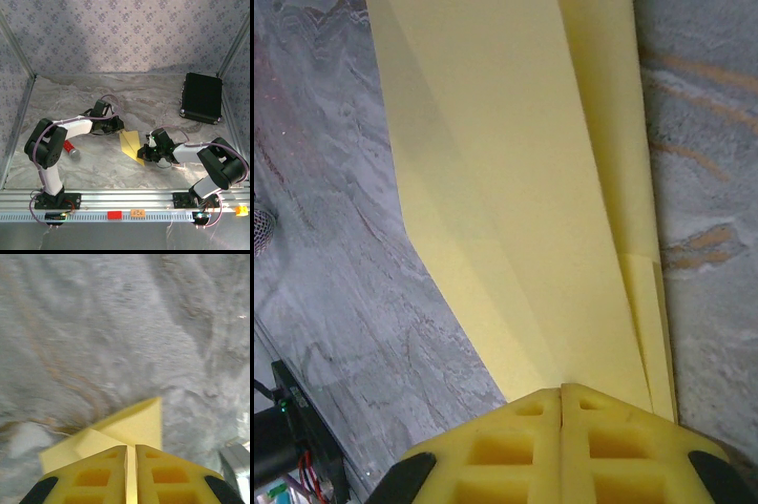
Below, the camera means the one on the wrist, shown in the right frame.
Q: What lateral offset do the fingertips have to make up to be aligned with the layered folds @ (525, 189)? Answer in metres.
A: 0.008 metres to the left.
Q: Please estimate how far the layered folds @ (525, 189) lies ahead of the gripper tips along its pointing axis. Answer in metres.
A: 0.015 metres.
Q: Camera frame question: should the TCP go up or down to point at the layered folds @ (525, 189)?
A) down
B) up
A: B
